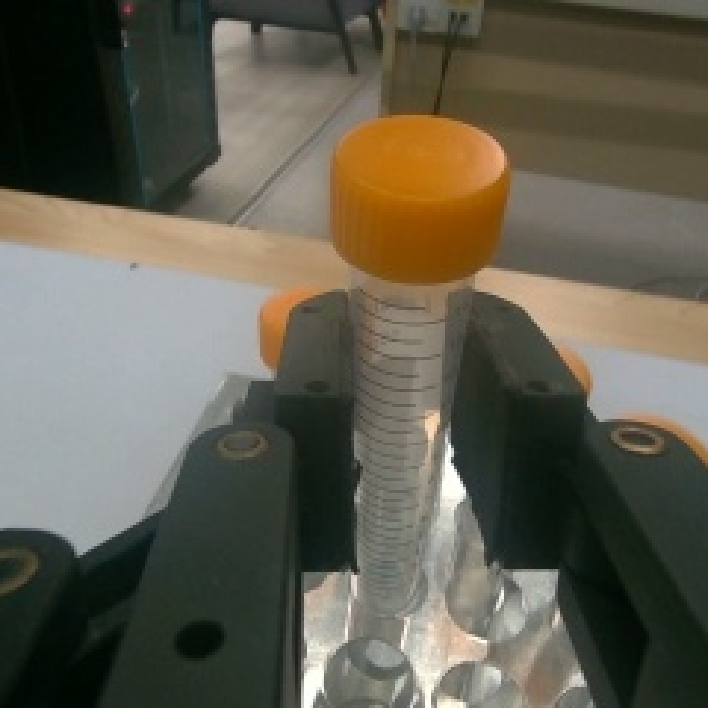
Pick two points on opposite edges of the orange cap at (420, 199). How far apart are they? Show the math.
Actual span ≈ 1.9 cm
Edges: (420, 116), (420, 281)
Span in the image = 281 - 116 = 165 px
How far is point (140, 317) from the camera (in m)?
0.347
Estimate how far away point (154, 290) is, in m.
0.368
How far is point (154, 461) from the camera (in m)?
0.269
